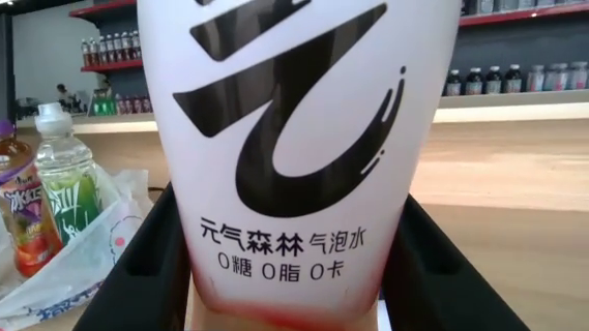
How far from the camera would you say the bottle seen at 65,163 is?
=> 408 millimetres
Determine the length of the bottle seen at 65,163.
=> 157 millimetres
